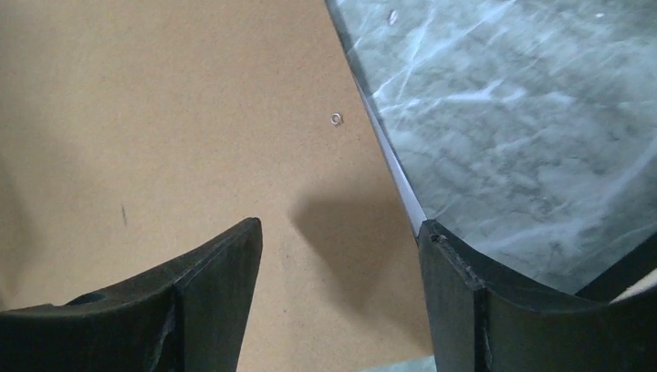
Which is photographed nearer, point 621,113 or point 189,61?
point 621,113

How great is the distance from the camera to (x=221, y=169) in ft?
0.59

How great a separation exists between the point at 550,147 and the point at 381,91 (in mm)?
64

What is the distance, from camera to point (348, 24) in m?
0.15

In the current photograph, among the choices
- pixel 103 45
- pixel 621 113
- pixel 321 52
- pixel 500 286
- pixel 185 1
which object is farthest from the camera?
pixel 103 45

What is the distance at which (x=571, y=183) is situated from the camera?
131 mm

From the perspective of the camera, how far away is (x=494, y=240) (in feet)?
0.47

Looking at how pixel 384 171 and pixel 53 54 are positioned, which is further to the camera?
pixel 53 54

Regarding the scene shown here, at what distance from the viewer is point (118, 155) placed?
0.20 metres

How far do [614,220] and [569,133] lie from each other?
0.03 m

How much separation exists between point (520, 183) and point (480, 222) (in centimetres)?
2.0

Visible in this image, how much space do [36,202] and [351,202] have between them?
0.606 feet

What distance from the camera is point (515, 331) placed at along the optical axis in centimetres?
6.0

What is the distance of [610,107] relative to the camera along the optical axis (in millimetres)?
124

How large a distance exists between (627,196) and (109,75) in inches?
8.95

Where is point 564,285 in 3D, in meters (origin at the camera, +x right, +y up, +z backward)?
(0.084, -0.035, -0.135)

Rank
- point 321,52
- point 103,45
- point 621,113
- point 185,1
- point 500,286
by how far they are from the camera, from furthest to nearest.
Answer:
point 103,45, point 185,1, point 321,52, point 621,113, point 500,286

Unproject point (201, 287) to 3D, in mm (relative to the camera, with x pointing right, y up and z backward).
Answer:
(-30, -24, -96)

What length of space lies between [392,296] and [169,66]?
0.469ft

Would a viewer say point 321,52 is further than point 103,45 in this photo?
No

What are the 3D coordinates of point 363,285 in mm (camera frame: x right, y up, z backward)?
(14, -40, -160)

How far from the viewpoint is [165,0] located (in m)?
0.18

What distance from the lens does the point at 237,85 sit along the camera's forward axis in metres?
0.17
